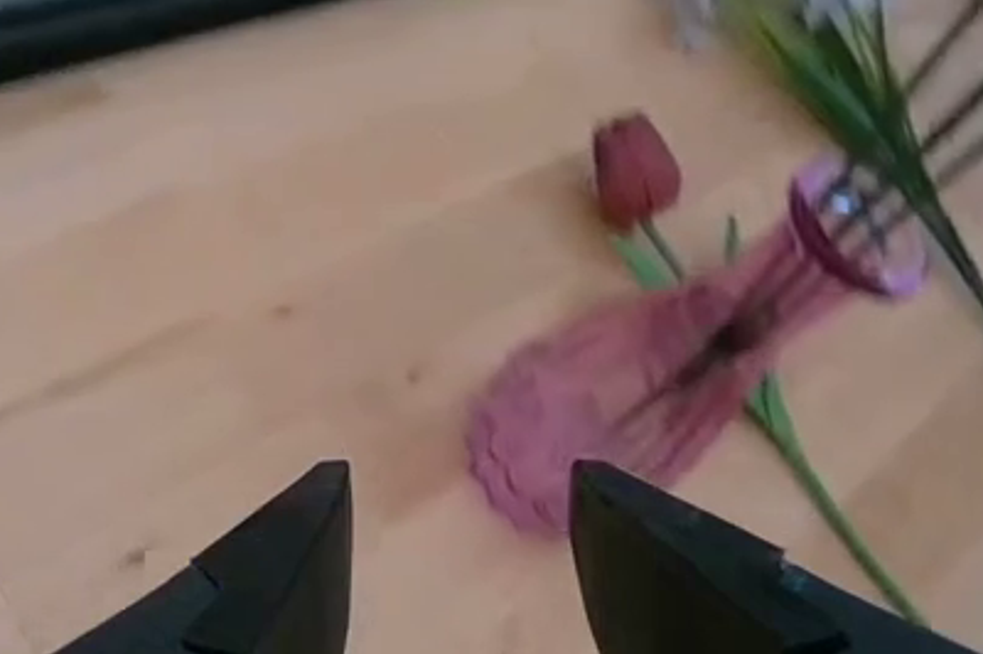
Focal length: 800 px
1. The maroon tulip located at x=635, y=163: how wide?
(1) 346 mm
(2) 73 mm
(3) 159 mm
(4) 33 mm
(4)
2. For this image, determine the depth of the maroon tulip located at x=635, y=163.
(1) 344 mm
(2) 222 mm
(1)
